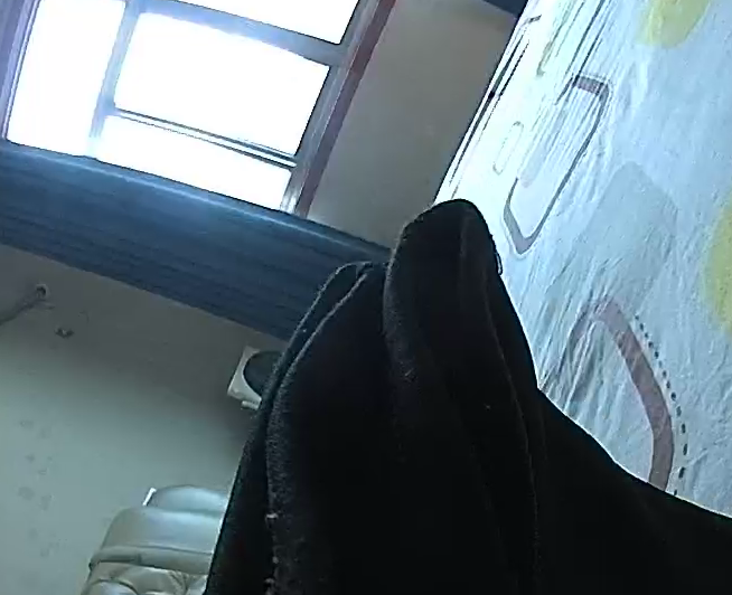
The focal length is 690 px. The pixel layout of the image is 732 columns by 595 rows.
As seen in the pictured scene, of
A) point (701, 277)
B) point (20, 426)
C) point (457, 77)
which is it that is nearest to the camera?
point (701, 277)

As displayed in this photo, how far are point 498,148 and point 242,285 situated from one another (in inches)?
89.98

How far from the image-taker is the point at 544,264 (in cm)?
67.6

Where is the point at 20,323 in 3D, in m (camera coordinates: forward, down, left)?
(3.270, 0.037, 1.784)

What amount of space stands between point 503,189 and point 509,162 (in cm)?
5.8

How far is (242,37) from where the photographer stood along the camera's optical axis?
124.53 inches

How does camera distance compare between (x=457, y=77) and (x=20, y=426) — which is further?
(x=457, y=77)

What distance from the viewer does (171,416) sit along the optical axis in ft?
9.756

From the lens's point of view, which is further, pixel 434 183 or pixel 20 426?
pixel 434 183

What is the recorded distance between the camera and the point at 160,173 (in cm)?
338.4

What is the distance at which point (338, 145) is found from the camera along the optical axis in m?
3.205

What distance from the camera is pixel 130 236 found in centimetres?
320.3

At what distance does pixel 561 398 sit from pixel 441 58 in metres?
2.770

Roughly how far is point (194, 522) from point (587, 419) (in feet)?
6.103

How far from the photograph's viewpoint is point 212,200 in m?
3.168

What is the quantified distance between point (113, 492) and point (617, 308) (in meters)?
2.407

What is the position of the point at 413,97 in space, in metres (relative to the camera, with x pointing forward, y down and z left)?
(3.078, -0.932, -0.200)

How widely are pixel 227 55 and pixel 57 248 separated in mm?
1248

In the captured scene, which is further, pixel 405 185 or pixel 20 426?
pixel 405 185

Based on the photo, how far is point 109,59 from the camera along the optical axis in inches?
125.72

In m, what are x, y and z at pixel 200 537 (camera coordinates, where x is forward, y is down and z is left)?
(1.991, 0.719, 0.522)

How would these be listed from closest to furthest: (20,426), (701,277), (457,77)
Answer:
(701,277) → (20,426) → (457,77)

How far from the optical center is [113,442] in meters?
2.708
